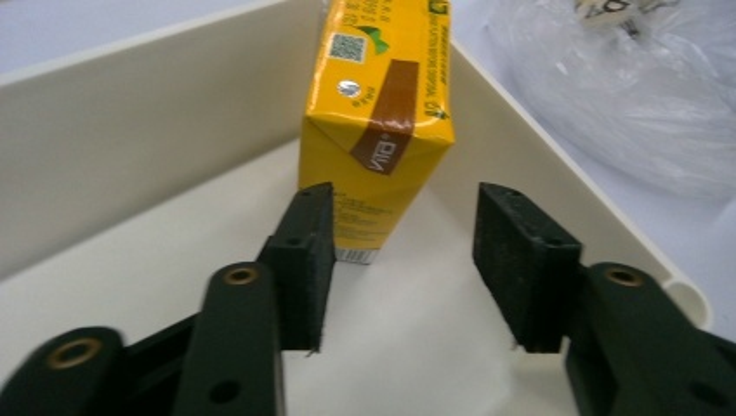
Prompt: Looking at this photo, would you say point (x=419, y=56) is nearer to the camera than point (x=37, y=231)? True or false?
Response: True.

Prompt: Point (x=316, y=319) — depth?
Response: About 8.1 cm.

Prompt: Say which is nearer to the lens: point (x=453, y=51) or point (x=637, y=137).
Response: Point (x=453, y=51).

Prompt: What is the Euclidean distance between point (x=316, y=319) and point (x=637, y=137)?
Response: About 23.3 cm.

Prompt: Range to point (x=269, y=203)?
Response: About 20.0 cm.

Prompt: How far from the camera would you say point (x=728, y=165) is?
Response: About 22.5 cm.

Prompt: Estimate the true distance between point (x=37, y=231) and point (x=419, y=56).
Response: About 17.0 cm.

